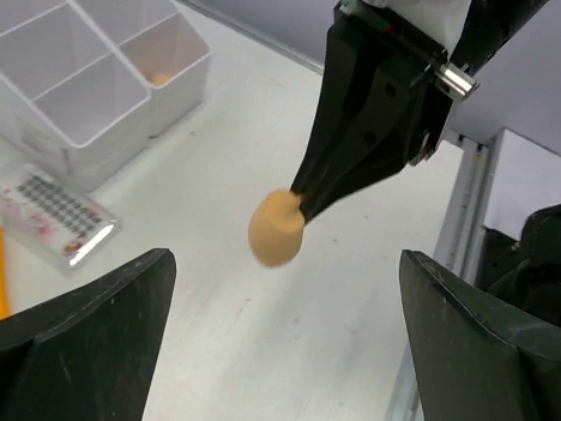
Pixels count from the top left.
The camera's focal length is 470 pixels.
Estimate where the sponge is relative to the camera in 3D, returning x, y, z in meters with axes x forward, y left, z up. (0.270, 0.014, -0.013)
